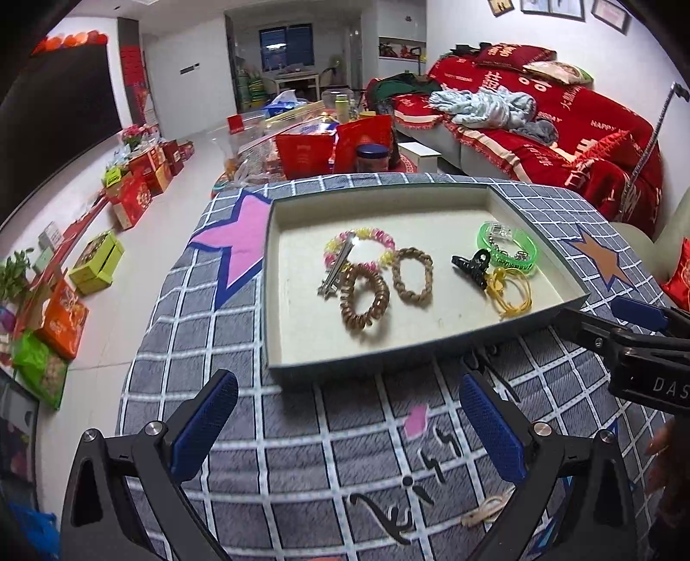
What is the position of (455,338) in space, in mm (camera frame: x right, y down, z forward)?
(68, 28, 158)

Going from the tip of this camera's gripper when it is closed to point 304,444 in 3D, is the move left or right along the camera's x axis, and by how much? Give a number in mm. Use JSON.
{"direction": "left", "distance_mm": 27}

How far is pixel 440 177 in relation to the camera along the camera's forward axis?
0.383m

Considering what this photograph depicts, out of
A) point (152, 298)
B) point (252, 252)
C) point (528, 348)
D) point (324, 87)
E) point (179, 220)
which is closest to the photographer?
point (528, 348)

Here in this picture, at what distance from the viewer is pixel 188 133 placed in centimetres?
320.1

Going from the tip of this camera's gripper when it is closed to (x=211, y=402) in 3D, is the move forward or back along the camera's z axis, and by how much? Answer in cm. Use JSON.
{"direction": "back", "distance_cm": 5.1}

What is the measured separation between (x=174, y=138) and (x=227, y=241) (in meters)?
4.654

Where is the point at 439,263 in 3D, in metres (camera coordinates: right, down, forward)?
(0.089, -0.031, 0.247)

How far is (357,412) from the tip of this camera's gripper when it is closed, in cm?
5.1

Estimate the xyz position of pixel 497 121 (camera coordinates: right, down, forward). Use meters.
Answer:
(0.804, -0.932, 1.036)

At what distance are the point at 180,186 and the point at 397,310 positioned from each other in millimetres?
2405

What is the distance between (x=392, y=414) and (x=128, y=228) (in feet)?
7.167

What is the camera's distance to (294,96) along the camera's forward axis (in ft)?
2.639

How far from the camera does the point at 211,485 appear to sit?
12.3 cm

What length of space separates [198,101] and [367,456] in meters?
4.879

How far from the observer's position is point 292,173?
0.663 metres

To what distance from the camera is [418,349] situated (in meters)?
0.158

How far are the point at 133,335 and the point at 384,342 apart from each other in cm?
115.3

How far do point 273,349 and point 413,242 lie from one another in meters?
0.180

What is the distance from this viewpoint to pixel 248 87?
3.996 metres

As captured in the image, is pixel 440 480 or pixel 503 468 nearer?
pixel 503 468

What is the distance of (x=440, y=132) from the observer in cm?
140.0

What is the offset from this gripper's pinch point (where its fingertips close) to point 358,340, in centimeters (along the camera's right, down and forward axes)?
(0.8, -0.2, 6.6)

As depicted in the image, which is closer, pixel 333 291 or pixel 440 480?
pixel 440 480

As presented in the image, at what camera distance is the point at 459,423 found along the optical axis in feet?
0.494

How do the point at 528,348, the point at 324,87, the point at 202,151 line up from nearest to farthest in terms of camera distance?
the point at 528,348 → the point at 202,151 → the point at 324,87

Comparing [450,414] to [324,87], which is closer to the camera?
[450,414]
